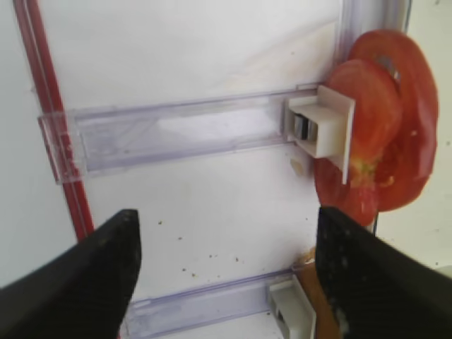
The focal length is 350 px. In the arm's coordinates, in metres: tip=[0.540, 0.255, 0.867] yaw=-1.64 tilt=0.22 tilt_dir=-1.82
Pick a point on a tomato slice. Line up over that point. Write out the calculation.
Tomato slice: pixel (405, 167)
Going straight down, the gripper lands at: (192, 138)
Offset right in the image ≈ 0.093 m
Offset up in the image ≈ 0.001 m
Image right, in the arm's axes = (cos(yaw), sin(yaw)) = (cos(-1.64), sin(-1.64)) = (-0.069, -0.998)
Image up, in the arm's axes = (-sin(yaw), cos(yaw)) = (0.998, -0.069)
Move = offset right × image right + offset up × image up = 0.093 × (-0.069, -0.998) + 0.001 × (0.998, -0.069) = (-0.005, -0.093) m
Goal = tip + move = (0.540, 0.255) + (-0.005, -0.093) = (0.535, 0.162) m
Length of the move = √((-0.005)² + (-0.093)²) = 0.093 m
Lined up to begin with (within 0.02 m)? 0.093 ≥ 0.02, so no
